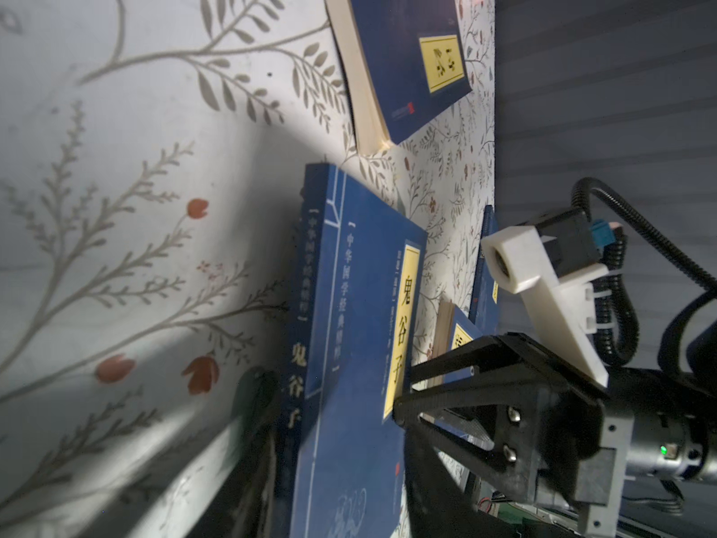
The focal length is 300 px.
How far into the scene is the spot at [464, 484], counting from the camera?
Around 18 in.
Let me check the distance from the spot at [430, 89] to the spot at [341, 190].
Around 6 in.
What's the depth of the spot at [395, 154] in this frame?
Around 8 in.
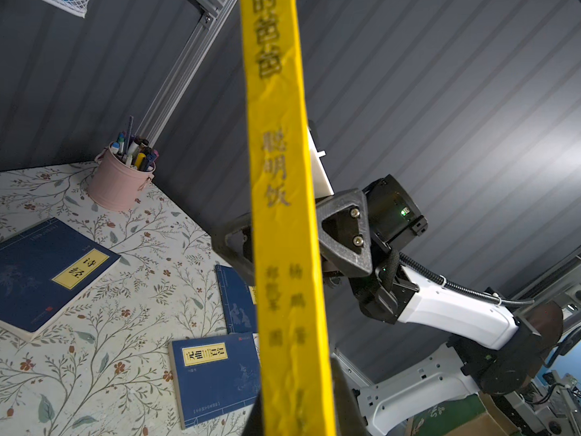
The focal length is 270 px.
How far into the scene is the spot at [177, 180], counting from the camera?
Around 32 in.
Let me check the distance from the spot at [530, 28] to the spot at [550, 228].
Around 17 in.
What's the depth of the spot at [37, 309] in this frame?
Around 16 in.
